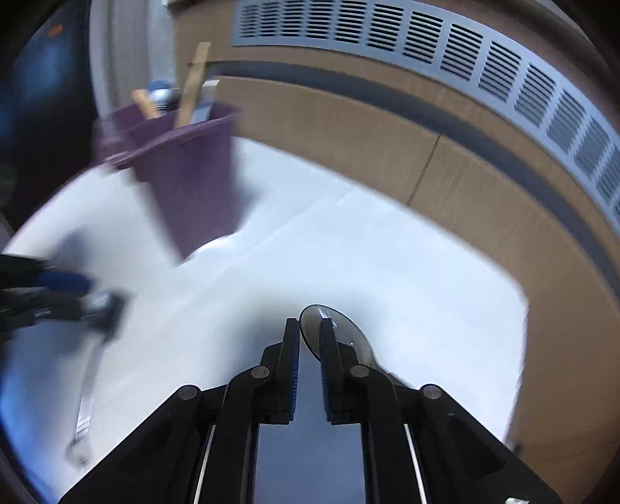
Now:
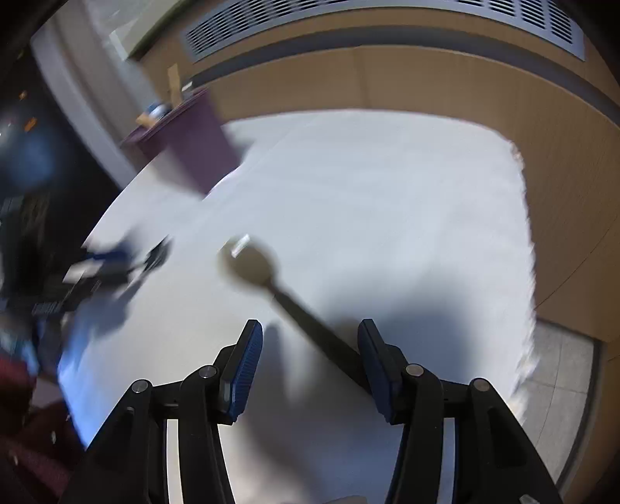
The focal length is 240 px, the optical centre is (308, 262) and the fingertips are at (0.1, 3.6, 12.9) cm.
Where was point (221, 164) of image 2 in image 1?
[214, 224]
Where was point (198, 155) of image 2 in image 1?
[190, 202]
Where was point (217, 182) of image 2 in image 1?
[202, 244]
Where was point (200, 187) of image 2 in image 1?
[179, 247]
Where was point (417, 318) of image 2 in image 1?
out of view
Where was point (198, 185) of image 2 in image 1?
[176, 243]
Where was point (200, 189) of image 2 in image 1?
[178, 249]
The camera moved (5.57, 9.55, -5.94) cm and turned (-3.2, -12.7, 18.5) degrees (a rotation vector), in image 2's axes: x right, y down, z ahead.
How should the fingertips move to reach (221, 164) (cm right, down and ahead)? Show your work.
Match in image 1: (214, 224)
Lens distortion: too large to triangulate
Estimated depth ~ 24.9 cm
Right of the camera ~ -10.2 cm
Down from the camera ~ -11.4 cm
Offset = (right, down, depth) - fingertips = (-10.2, -11.4, 24.9) - (0.1, 3.6, 12.9) = (-10.3, -15.0, 12.0) cm
Would the fingertips close on that exact spot? no
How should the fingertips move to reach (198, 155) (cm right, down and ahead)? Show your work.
Match in image 1: (190, 202)
Lens distortion: too large to triangulate
Estimated depth ~ 22.3 cm
Right of the camera ~ -12.0 cm
Down from the camera ~ -11.7 cm
Offset = (right, down, depth) - fingertips = (-12.0, -11.7, 22.3) - (0.1, 3.6, 12.9) = (-12.1, -15.3, 9.4) cm
Would the fingertips close on that exact spot? no
